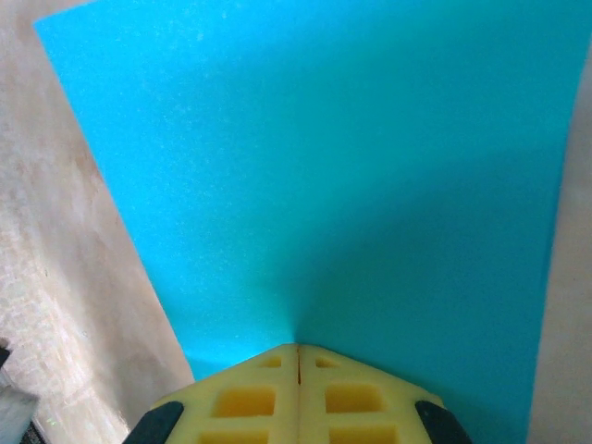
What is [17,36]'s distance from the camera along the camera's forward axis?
18.1cm

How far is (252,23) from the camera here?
0.071 meters

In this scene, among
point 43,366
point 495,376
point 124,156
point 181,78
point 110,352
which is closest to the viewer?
point 495,376

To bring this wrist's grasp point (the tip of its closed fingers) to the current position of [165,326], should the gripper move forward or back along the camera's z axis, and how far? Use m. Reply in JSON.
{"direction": "forward", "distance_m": 0.048}

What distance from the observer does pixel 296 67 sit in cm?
6.9

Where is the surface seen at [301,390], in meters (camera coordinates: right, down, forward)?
(0.001, 0.031, 0.068)

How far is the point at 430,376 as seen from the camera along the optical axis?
72 millimetres

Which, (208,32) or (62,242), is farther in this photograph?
(62,242)

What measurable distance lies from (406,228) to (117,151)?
3.67 inches

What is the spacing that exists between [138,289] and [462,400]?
0.414 ft

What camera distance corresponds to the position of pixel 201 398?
65 millimetres

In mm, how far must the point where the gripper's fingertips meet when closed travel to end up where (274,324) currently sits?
12

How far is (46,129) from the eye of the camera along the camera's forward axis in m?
0.181

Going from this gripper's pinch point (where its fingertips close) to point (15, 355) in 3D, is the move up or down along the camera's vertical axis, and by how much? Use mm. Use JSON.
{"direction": "down", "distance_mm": 98}

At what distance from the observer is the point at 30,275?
262 mm

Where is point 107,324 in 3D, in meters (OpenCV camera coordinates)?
(-0.094, 0.049, 0.180)

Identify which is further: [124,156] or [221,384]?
[124,156]

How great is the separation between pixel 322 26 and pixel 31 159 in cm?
21.2

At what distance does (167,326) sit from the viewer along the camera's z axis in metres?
0.139

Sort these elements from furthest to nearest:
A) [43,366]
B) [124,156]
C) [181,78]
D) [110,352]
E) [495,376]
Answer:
[43,366] > [110,352] > [124,156] > [181,78] > [495,376]

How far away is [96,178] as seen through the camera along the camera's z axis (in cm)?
15.4

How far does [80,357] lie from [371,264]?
0.223m

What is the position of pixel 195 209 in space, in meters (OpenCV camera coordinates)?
(-0.028, -0.005, 0.102)

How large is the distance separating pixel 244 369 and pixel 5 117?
0.803 ft

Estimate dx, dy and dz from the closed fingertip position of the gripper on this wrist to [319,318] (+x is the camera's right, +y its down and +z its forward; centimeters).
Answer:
(0.5, -1.4, -0.8)

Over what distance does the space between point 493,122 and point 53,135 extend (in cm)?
19.5

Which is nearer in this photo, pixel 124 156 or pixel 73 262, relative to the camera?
pixel 124 156
